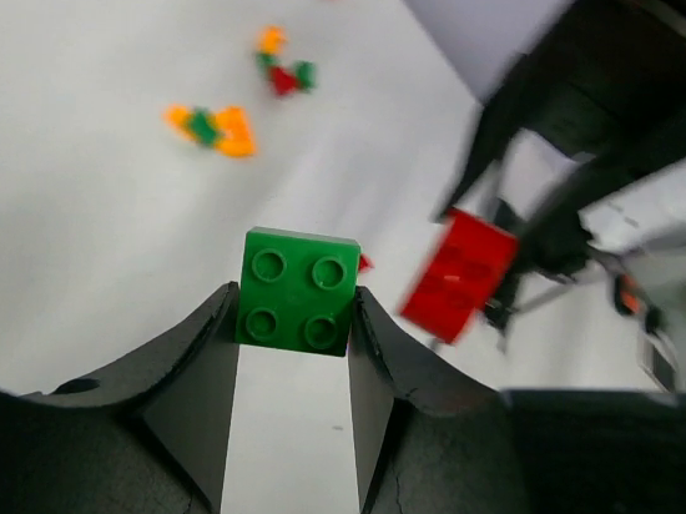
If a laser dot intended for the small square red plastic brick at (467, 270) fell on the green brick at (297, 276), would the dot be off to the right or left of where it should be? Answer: left
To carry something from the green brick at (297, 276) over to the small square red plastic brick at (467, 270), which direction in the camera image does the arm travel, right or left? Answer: right
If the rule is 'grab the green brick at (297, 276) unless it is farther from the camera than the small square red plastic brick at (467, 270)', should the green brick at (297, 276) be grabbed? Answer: yes
